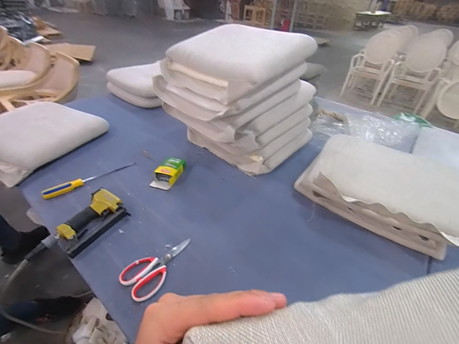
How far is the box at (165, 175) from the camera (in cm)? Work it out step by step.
Endpoints: (178, 158), (155, 188)
Actual size ≈ 14.2 cm
Size in the image = √((178 − 155)² + (188 − 158)²) = 38 px
Focal length ≈ 230 px
Distance = focal length × actual size ÷ size in the image = 230 × 14.2 ÷ 38 = 85.9 cm
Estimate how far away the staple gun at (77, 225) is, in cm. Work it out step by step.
Endpoints: (61, 244), (120, 199)
Actual size ≈ 21.4 cm
Size in the image = √((120 − 61)² + (244 − 199)²) = 74 px
Distance = focal length × actual size ÷ size in the image = 230 × 21.4 ÷ 74 = 66.5 cm
